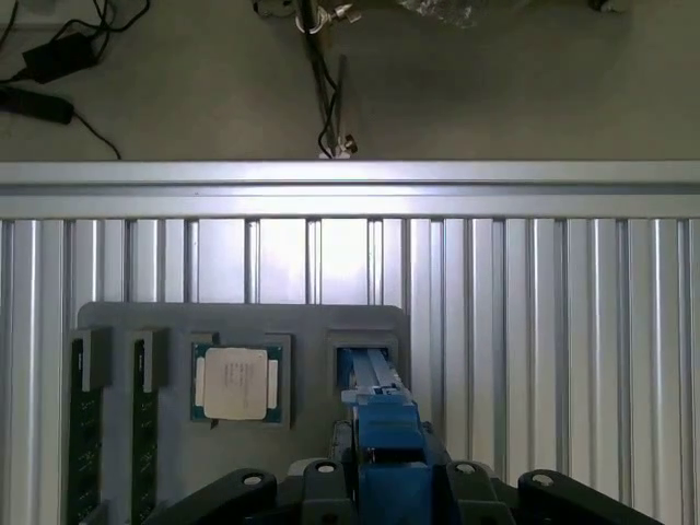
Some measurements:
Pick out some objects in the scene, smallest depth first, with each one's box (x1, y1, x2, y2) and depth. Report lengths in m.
- green RAM module: [66, 339, 102, 525], 0.250 m
- green RAM module: [131, 339, 159, 525], 0.254 m
- gray plastic tray: [79, 303, 410, 524], 0.265 m
- black power adapter: [22, 33, 97, 84], 1.116 m

